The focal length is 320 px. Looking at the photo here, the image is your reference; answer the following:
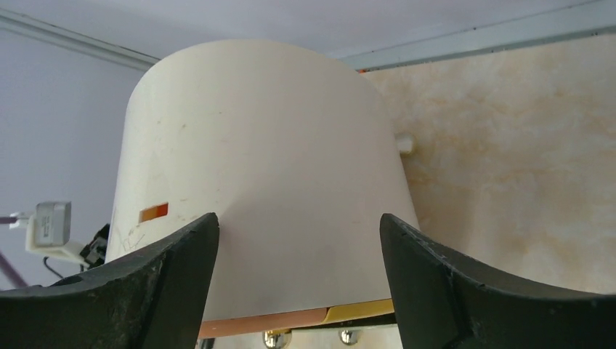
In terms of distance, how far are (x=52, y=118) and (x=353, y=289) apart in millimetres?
732

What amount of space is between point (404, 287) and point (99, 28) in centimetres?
64.1

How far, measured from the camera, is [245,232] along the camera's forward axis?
14.8cm

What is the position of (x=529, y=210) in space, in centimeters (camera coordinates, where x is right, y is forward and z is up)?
(16.7, 23.5, -2.6)

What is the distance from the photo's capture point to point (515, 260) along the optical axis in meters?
0.238

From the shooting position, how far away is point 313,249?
0.501 feet

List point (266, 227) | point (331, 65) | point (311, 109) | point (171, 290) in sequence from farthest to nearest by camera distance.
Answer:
point (331, 65) → point (311, 109) → point (266, 227) → point (171, 290)

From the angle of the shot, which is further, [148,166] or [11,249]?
[11,249]

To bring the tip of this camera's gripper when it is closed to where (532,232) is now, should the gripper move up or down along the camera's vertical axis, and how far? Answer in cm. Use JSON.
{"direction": "down", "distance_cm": 2.1}

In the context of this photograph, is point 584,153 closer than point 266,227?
No

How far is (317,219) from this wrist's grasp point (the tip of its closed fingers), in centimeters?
1.3

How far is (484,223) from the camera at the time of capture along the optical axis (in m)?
0.259

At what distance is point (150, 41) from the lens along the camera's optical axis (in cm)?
54.7

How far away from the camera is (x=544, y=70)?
0.238 metres

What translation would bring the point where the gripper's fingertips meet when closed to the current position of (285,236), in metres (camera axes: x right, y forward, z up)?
(-0.007, 0.002, -0.008)

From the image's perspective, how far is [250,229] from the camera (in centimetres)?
14.9

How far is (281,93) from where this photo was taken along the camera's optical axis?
0.180 metres

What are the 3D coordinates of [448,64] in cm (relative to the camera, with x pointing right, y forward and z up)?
(13.6, 30.2, 10.9)

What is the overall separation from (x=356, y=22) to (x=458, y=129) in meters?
0.160

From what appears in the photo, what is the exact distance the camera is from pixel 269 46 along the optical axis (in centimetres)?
19.0

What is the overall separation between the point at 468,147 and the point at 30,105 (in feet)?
2.495

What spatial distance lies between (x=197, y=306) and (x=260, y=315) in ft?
0.108

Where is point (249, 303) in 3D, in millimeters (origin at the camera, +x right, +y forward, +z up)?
(-26, 139, -56)

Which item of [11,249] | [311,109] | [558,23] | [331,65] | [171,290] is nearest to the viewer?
[171,290]

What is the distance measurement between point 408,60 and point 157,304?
342mm

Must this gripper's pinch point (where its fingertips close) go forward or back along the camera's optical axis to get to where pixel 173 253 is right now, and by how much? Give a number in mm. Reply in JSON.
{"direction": "back", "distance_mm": 52}

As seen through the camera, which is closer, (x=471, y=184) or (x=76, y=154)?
(x=471, y=184)
